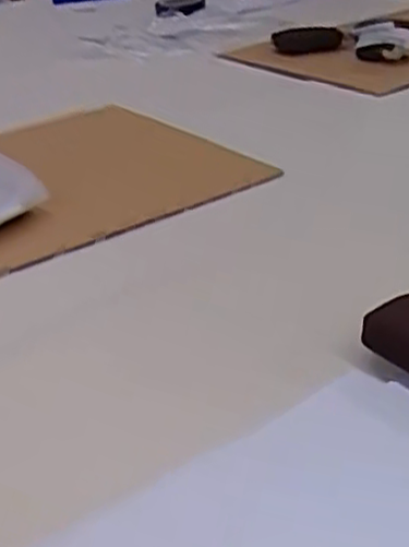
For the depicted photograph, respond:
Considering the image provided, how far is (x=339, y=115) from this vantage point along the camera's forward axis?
1.099 meters

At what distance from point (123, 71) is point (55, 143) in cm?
21.2

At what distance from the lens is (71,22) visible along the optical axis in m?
1.617

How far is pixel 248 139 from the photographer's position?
1.128 metres

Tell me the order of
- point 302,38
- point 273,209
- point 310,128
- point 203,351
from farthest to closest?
point 302,38
point 310,128
point 273,209
point 203,351

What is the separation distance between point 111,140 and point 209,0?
0.618 metres

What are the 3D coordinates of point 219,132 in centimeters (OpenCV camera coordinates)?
(2.4, -20.9, 115.8)

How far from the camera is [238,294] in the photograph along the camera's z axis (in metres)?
0.720

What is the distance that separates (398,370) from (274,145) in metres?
0.734

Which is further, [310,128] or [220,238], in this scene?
[310,128]

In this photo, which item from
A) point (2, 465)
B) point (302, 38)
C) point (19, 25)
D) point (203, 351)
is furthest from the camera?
point (19, 25)

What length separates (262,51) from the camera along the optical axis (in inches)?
48.06

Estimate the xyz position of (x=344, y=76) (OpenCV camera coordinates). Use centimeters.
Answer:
(20.7, -28.7, 114.5)

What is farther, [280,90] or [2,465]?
[280,90]

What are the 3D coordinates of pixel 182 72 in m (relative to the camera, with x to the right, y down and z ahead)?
(-0.032, -0.295, 1.159)

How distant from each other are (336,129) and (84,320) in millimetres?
564

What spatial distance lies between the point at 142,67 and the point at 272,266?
60.4 centimetres

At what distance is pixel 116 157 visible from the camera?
1071 mm

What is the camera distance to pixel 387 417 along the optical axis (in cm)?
46.8

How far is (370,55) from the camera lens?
1.175 metres

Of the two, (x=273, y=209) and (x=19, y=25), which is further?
(x=19, y=25)

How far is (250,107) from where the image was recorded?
113.7 centimetres

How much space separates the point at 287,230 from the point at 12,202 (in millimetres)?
267
